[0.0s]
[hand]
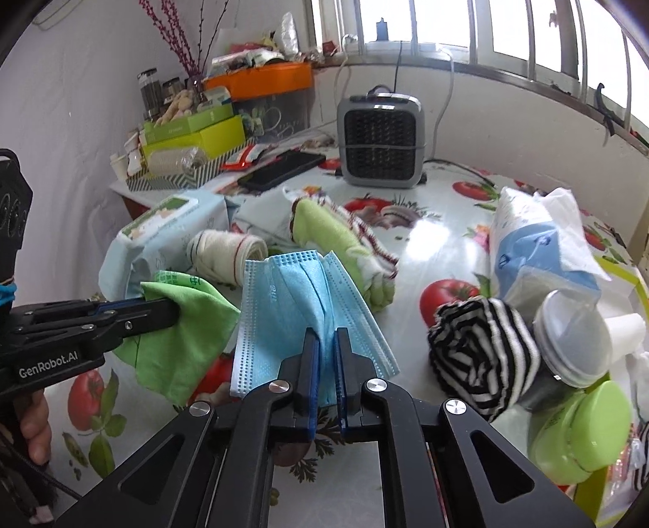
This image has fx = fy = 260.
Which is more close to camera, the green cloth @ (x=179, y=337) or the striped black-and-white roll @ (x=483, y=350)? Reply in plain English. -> I'd say the striped black-and-white roll.
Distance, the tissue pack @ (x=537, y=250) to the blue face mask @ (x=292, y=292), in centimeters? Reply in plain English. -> Straight line: 16.7cm.
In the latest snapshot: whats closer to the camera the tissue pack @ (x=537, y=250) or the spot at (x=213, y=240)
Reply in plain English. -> The tissue pack @ (x=537, y=250) sits closer.
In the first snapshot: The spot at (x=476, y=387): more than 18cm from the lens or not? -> nope
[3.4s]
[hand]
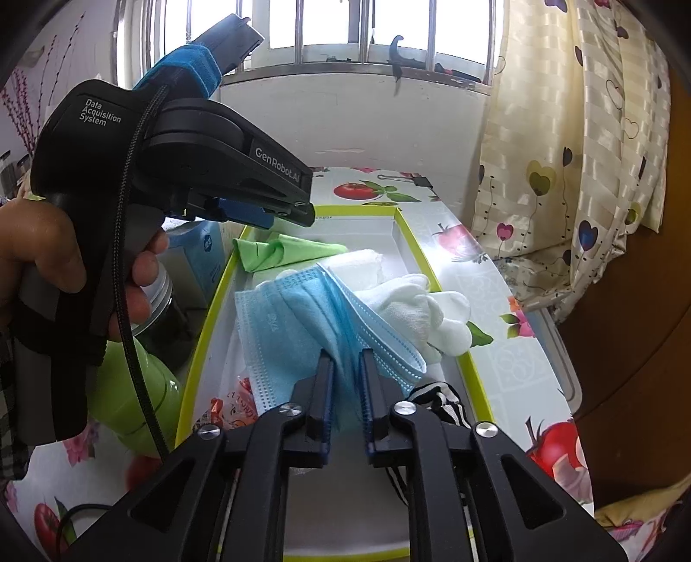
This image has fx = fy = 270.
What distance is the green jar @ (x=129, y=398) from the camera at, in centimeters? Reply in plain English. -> 8.1cm from the camera.
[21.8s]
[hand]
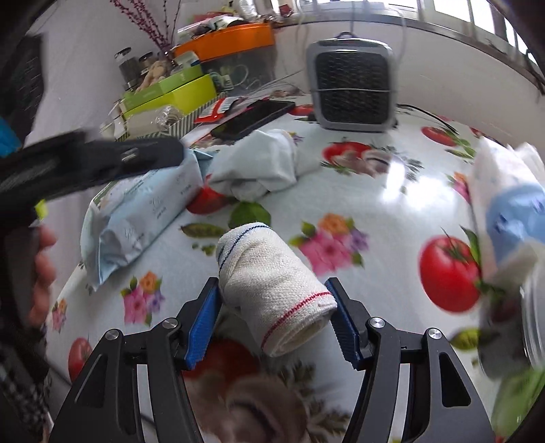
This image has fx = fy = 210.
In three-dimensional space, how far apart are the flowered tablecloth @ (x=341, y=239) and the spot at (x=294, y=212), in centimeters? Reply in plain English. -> roughly 4.8cm
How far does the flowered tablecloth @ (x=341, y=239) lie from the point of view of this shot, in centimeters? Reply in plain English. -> 15.2cm.
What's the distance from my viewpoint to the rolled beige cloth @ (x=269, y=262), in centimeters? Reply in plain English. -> 10.4cm or so.
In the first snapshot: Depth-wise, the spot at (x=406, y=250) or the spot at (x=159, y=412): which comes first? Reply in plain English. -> I'd say the spot at (x=159, y=412).
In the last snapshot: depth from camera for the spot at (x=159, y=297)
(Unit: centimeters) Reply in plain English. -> Approximately 15.0cm.
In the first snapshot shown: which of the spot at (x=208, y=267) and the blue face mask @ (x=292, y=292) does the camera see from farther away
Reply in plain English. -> The spot at (x=208, y=267), by depth.
